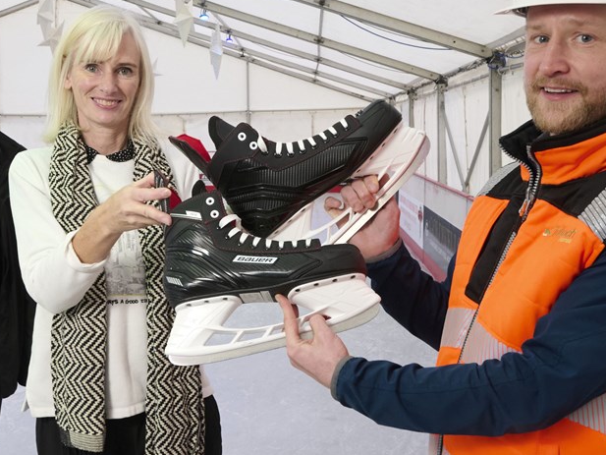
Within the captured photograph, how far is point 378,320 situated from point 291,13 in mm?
4745

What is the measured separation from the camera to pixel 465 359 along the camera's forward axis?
1151 mm

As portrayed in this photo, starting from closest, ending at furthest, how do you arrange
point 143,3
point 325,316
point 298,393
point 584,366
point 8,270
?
point 584,366 < point 325,316 < point 8,270 < point 298,393 < point 143,3

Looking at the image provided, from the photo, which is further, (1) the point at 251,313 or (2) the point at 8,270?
(1) the point at 251,313

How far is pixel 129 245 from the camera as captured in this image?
1450 millimetres

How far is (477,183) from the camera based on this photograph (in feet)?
31.9

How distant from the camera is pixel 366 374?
3.56 feet

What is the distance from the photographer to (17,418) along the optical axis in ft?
12.4

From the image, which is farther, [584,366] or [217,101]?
[217,101]

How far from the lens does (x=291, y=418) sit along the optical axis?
3879 millimetres

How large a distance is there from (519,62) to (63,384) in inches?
259

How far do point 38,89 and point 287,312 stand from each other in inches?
808

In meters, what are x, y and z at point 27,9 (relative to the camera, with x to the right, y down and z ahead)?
(-7.40, -5.83, 19.92)

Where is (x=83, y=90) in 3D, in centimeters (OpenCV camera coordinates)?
(-42, -26, 141)

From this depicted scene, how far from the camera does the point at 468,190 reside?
9.55 metres

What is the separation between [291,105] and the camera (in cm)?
1989

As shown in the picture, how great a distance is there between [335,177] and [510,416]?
546mm

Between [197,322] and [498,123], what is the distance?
23.4ft

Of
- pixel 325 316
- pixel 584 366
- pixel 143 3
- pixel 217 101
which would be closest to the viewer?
pixel 584 366

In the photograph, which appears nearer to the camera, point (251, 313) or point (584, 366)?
point (584, 366)

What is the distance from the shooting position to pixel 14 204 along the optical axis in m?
1.46

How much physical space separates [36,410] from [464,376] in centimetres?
90

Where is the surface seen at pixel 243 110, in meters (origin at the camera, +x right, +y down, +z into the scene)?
(-1.62, -3.00, 19.80)
